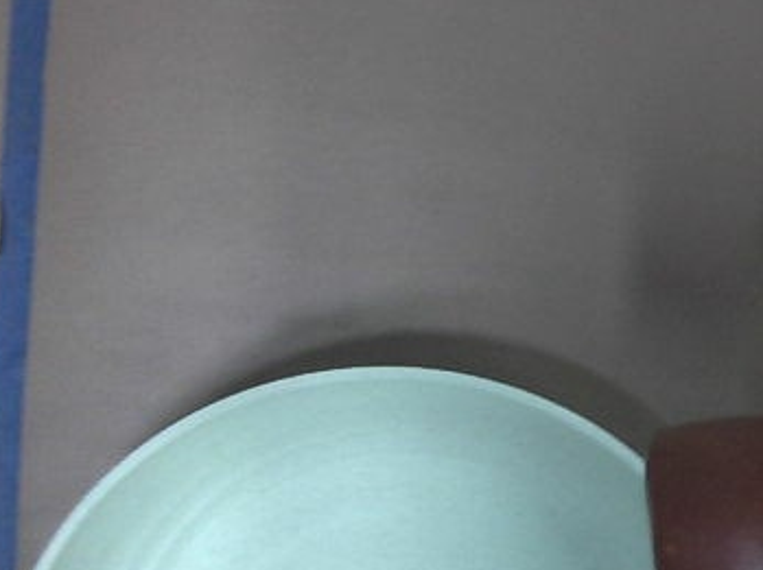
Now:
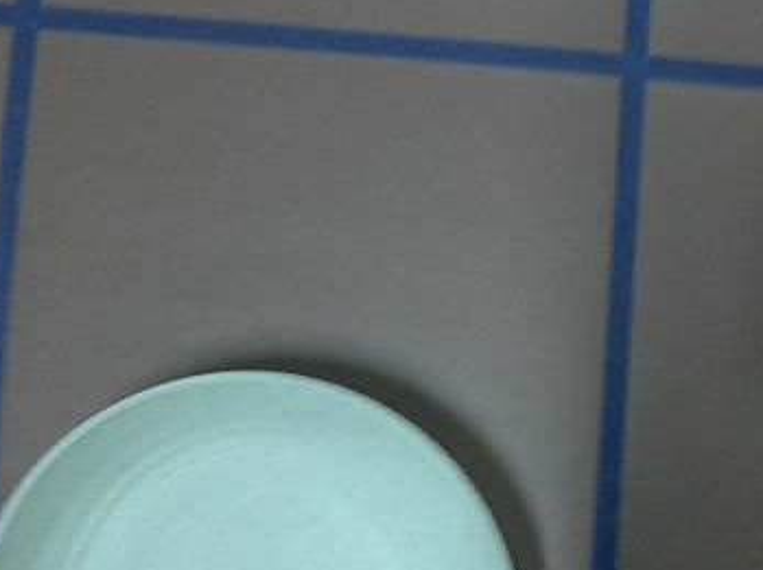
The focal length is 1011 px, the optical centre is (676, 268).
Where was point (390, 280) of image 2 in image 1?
[591, 236]
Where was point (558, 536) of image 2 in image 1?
out of view
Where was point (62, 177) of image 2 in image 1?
[107, 57]
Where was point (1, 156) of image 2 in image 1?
[11, 18]
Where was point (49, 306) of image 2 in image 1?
[92, 249]
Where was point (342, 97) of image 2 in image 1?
out of view
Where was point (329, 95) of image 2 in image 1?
out of view
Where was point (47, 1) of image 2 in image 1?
out of view
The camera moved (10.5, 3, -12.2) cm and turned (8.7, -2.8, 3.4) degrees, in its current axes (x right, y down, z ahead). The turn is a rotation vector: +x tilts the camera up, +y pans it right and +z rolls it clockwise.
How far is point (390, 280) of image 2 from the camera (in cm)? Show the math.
Match in image 1: (591, 236)
Lens distortion: small
With the camera's turn undone = (591, 236) rotated by (-8.7, 2.8, -3.4) degrees = (643, 394)
Disparity in x = 643 - 390 = 253 px
Pixels from centre = 643 - 676 = -33 px
Depth = (focal length * move right - pixels from centre * move ahead) / disparity = (1011 * 10.5 - (-33) * (-12.2)) / 253 = (10615.5 - 402.6) / 253 = 10212.9 / 253 = 40.4 cm
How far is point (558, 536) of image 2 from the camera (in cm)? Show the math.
Match in image 1: out of view, so can't triangulate
Depth ~ 40.1 cm
